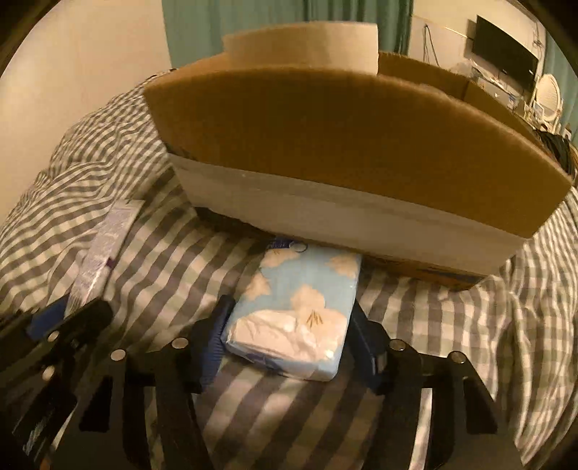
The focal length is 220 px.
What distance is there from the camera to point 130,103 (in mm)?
285

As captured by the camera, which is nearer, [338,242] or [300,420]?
[300,420]

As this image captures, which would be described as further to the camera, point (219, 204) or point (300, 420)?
point (219, 204)

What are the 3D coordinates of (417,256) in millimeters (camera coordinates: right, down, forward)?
(67, 7, 102)

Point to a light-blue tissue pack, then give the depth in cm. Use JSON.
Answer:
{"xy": [300, 307], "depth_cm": 9.6}

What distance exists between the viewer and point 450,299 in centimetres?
11.4

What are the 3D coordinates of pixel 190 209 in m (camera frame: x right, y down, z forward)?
(-0.079, -0.026, 0.165)

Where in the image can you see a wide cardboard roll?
(303, 43)

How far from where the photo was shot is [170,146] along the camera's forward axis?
3.74 inches

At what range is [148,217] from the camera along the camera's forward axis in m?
0.15

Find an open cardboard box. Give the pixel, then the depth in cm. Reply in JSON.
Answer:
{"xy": [343, 145], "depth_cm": 6.9}

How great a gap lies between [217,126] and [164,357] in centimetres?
9.2

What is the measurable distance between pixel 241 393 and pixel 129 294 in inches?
3.77

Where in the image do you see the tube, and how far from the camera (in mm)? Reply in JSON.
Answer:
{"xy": [105, 246], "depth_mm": 124}

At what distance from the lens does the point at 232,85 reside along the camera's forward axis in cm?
6.1

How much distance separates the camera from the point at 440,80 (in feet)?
0.46

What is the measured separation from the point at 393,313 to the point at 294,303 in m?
0.06

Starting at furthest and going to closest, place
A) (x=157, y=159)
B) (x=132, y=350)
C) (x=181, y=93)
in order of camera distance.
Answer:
(x=157, y=159)
(x=132, y=350)
(x=181, y=93)

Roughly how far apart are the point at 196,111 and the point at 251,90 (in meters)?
0.03

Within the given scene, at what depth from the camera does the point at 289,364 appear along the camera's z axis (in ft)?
0.27

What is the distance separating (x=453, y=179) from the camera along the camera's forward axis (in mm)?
62
